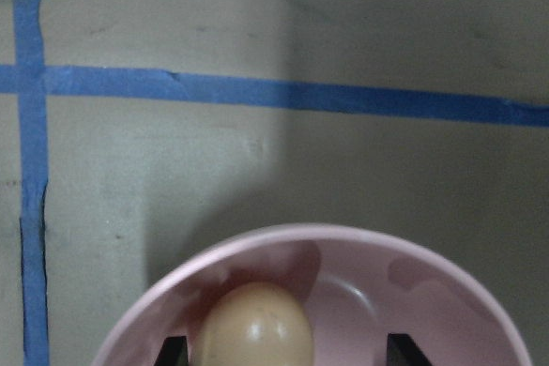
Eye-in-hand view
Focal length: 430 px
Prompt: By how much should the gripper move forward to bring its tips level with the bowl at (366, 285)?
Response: 0.5 cm

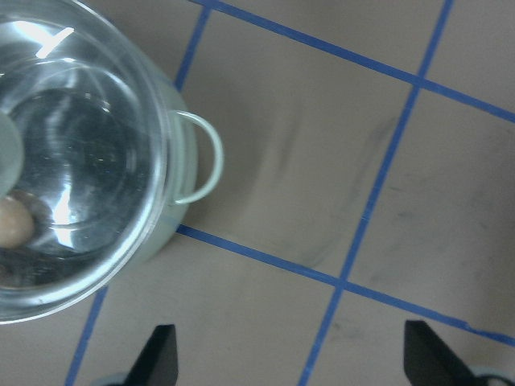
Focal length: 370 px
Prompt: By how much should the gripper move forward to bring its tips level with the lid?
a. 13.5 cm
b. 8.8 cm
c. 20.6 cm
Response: c. 20.6 cm

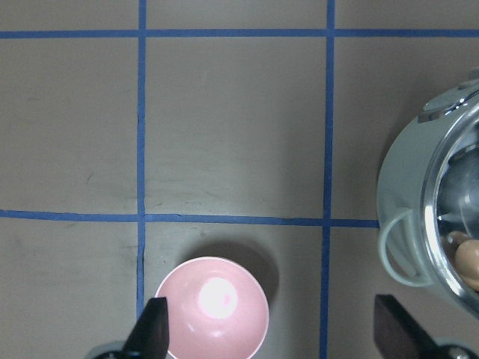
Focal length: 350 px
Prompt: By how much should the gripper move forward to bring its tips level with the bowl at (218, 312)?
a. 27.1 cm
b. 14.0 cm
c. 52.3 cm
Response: a. 27.1 cm

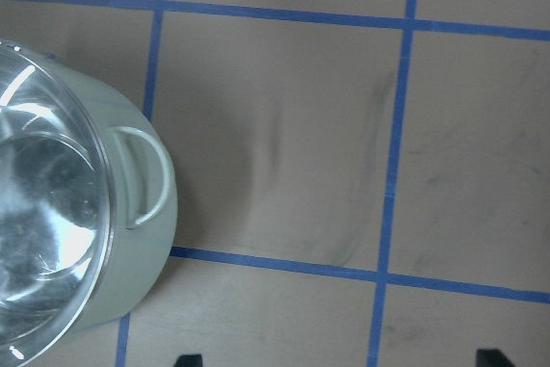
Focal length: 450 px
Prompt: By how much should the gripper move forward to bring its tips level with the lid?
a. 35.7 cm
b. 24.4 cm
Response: b. 24.4 cm

